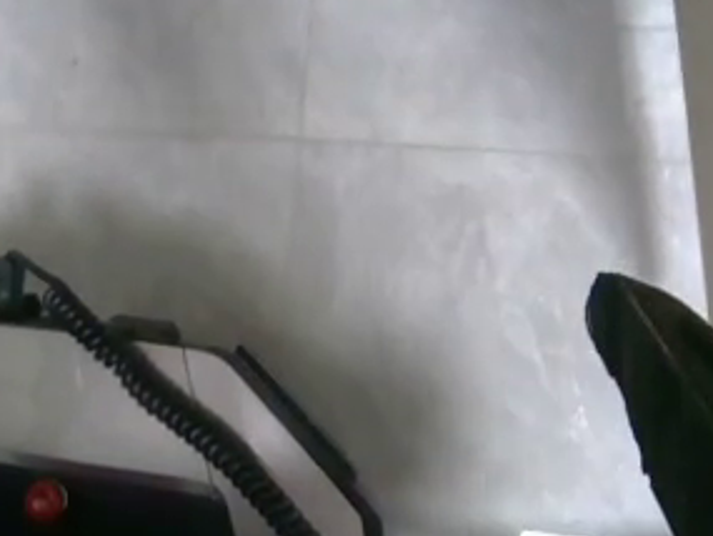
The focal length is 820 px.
distance from camera to the spot at x=381, y=186 in cm?
80.1 centimeters
At what distance from the camera does the spot at x=471, y=339 appear in cm?
79.9 centimeters
How far is the spot at x=303, y=146 beyond the spot at x=153, y=462 as seen from the camera in cm?
27.3 centimeters
If you measured straight from the spot at x=496, y=161 to the spot at x=58, y=211 with a ruler, what would you get in cm?
43.4 centimeters
Checking: how far is the spot at x=496, y=161 from my camera right now in cm?
79.8 centimeters
